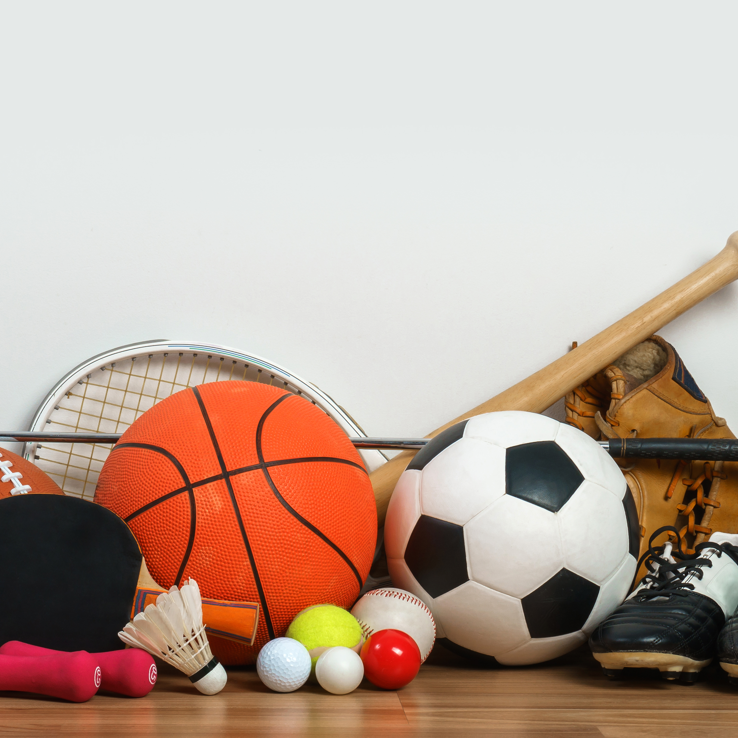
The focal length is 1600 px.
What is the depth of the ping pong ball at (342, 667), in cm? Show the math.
Edge pixels: (315, 670), (363, 670)
Physical span ≈ 3.8 cm
Span in the image = 363 − 315 = 48 px
Distance = focal length × physical span ÷ span in the image = 1600 × 3.8 ÷ 48 = 126.7 cm
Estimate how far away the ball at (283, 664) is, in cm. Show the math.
Edge pixels: (284, 637), (283, 692)
Physical span ≈ 4.4 cm
Span in the image = √((284 − 283)² + (692 − 637)²) = 55 px
Distance = focal length × physical span ÷ span in the image = 1600 × 4.4 ÷ 55 = 128.0 cm
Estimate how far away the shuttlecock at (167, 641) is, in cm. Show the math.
Edge pixels: (127, 623), (224, 686)
Physical span ≈ 9.1 cm
Span in the image = √((224 − 127)² + (686 − 623)²) = 116 px
Distance = focal length × physical span ÷ span in the image = 1600 × 9.1 ÷ 116 = 125.5 cm
